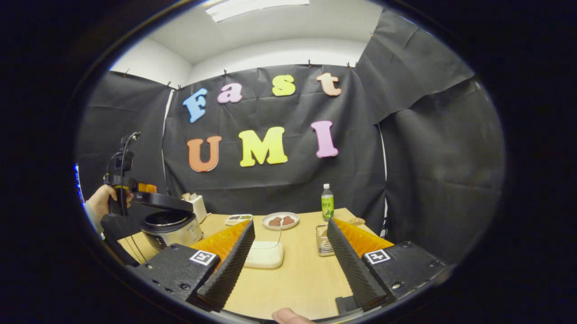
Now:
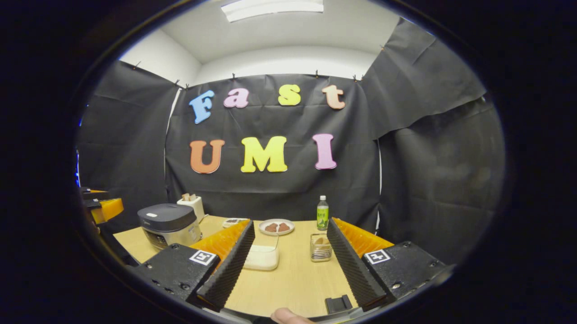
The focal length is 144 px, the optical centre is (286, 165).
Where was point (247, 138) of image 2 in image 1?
[244, 132]
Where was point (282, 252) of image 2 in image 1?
[287, 247]
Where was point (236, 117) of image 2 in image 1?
[231, 111]
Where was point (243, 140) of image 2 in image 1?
[240, 134]
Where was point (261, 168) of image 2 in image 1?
[261, 161]
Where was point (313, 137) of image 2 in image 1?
[312, 125]
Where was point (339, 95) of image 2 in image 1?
[334, 82]
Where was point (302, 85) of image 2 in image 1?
[296, 74]
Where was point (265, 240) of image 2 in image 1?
[269, 235]
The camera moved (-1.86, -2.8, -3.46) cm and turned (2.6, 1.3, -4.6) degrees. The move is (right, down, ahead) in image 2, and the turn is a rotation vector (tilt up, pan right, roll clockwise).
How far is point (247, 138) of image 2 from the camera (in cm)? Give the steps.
Same point in image 1: (244, 132)
Lens distortion: too large to triangulate
Estimated depth ≈ 108.4 cm
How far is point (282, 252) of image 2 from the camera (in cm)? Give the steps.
Same point in image 1: (287, 247)
Lens distortion: too large to triangulate
Estimated depth ≈ 47.7 cm
